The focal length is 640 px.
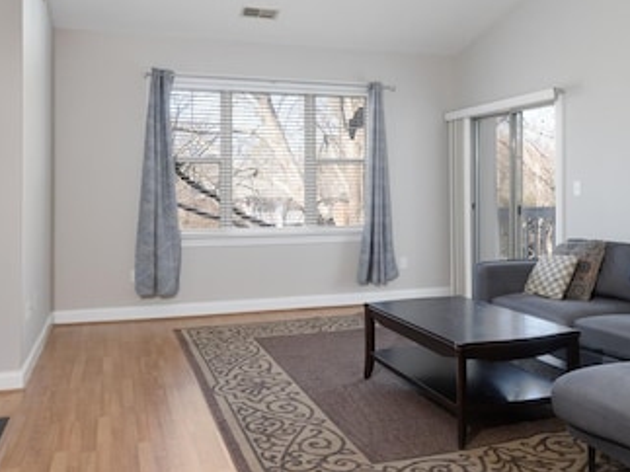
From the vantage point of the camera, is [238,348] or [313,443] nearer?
[313,443]

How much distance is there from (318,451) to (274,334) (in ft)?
7.24

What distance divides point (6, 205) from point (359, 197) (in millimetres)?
3365

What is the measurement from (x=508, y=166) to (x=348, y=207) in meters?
1.57

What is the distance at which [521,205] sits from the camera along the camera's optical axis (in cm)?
562

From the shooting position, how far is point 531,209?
5.50m

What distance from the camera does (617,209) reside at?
433cm

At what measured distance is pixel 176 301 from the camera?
575 cm

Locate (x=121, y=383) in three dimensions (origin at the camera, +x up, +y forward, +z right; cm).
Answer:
(-84, 382, -111)

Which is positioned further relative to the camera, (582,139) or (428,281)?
(428,281)

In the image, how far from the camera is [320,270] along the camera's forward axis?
612cm

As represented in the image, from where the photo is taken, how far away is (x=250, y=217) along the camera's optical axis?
19.5 ft

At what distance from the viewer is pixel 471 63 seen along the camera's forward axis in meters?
6.09

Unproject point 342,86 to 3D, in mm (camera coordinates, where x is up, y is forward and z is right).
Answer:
(1441, 6016, 273)

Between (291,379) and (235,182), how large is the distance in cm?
255

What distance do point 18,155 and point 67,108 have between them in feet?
6.06

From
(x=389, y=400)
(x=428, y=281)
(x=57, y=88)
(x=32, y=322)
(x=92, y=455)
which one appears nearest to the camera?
(x=92, y=455)

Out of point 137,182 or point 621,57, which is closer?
point 621,57

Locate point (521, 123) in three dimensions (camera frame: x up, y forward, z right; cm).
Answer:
(102, 557, 187)

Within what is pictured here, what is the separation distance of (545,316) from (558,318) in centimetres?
10

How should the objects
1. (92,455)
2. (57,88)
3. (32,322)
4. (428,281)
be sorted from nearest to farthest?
1. (92,455)
2. (32,322)
3. (57,88)
4. (428,281)

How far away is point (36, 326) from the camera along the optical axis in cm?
439

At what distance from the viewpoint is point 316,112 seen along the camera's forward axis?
6.04 metres
